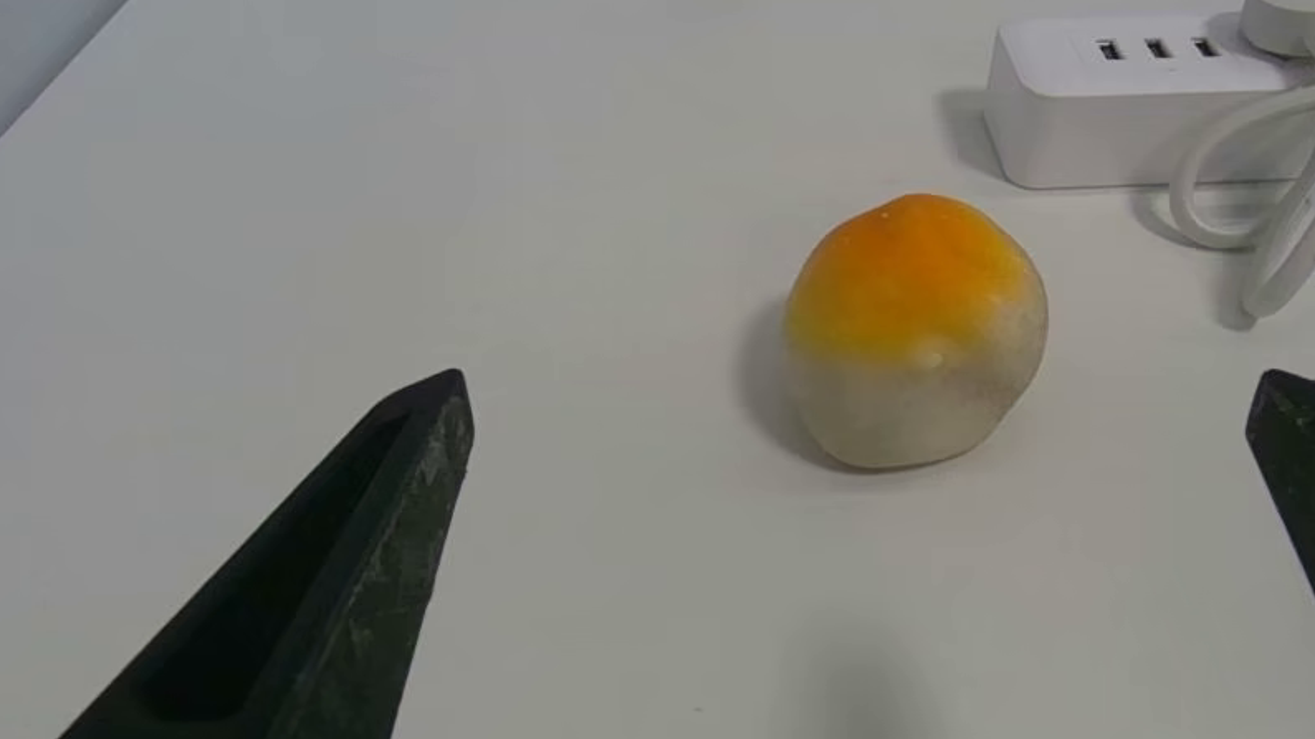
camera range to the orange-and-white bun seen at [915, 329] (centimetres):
21.2
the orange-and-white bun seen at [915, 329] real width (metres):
0.055
